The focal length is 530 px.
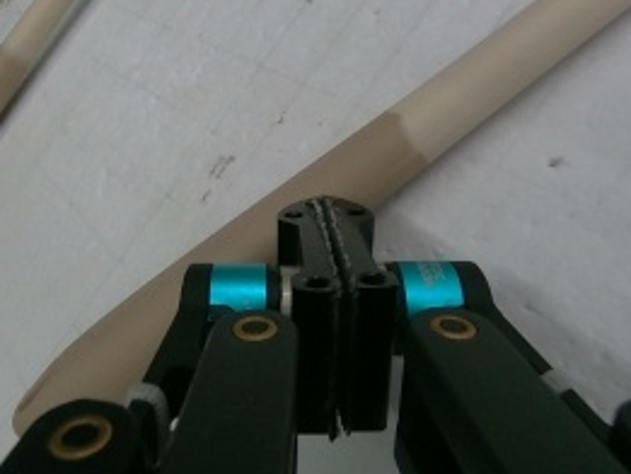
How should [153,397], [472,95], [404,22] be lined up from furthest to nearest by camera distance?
[404,22] > [472,95] > [153,397]

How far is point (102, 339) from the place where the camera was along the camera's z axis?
0.354ft

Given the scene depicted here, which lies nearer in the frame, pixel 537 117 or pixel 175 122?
pixel 537 117

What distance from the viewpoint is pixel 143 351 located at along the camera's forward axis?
0.104m

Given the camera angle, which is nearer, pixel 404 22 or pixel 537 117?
pixel 537 117

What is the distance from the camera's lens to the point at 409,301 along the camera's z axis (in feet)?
0.259

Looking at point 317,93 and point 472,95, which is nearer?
point 472,95

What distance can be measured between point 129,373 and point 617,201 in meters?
0.096

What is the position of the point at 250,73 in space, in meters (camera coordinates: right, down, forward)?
(-0.019, -0.048, 0.151)

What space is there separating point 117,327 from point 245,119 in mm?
68

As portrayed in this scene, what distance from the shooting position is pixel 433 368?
6.3 centimetres

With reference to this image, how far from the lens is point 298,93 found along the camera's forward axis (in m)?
0.139

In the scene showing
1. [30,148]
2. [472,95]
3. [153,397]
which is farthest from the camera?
[30,148]

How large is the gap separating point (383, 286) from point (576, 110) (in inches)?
2.26

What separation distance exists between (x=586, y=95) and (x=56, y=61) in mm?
206

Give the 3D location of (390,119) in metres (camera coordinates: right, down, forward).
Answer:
(0.015, -0.024, 0.109)

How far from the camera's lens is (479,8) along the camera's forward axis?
0.121 m

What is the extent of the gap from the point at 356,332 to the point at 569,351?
38 millimetres

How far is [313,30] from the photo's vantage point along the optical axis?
14.5cm

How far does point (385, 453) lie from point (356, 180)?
1.95 inches

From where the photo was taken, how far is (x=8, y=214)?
0.625 ft

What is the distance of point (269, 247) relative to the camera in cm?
10.5

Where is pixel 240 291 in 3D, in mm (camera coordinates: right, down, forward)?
(-12, 9, 82)
